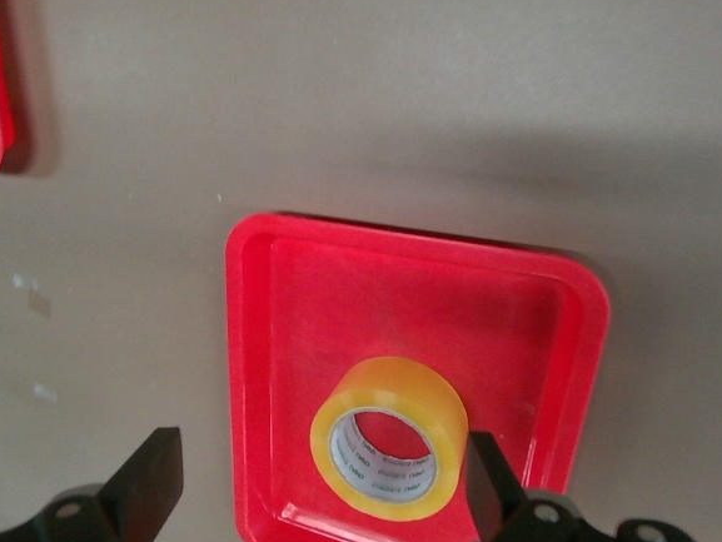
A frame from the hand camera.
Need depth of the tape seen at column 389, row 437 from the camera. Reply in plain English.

Estimated at 0.403 meters.

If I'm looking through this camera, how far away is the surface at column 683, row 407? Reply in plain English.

Estimated at 0.318 meters.

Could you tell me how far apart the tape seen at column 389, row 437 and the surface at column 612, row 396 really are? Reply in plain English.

Straight line: 0.173 meters.

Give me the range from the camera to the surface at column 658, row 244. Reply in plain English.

The depth is 0.293 meters.

